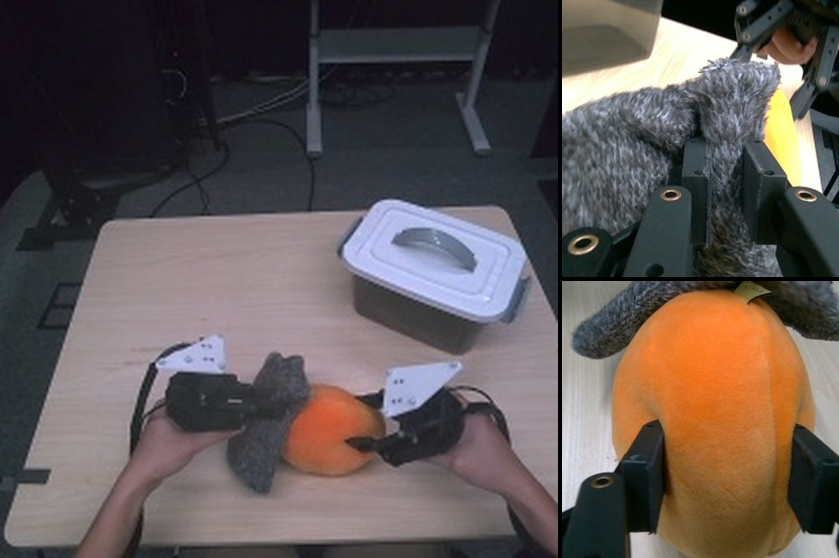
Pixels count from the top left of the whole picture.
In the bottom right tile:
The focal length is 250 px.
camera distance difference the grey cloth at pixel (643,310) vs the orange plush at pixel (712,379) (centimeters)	5.4
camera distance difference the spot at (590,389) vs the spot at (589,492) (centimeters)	15.1
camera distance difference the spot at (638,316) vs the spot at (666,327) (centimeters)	4.5
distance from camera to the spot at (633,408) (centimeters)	9.9
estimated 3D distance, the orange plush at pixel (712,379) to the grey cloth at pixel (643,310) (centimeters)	7.9
